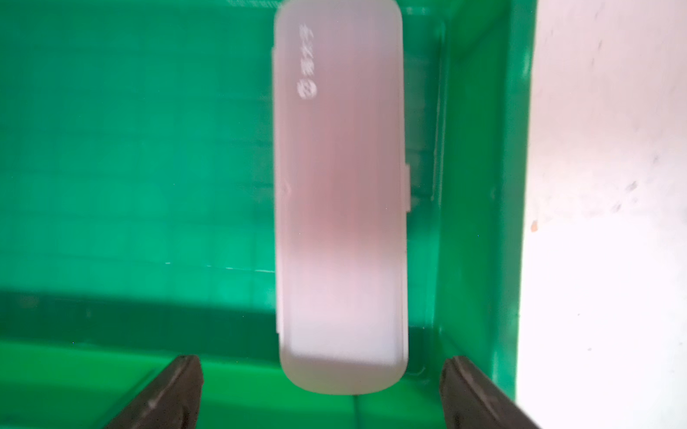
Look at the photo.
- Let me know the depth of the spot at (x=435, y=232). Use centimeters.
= 18.9
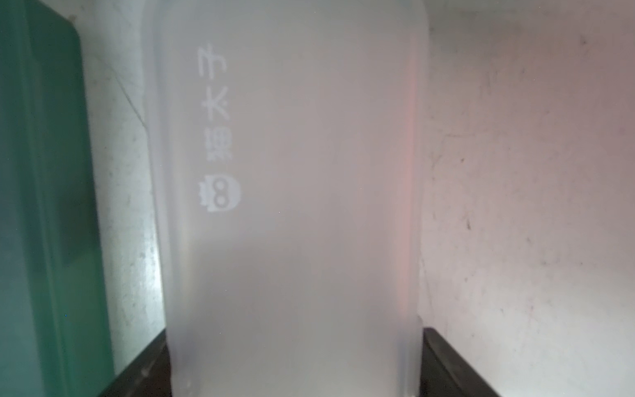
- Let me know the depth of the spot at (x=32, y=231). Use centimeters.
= 7.0
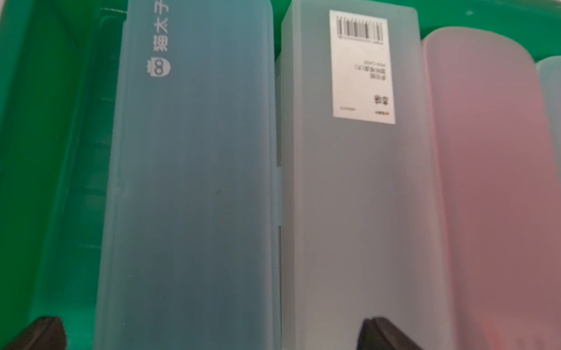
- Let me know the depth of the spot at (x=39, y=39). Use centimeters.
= 11.5
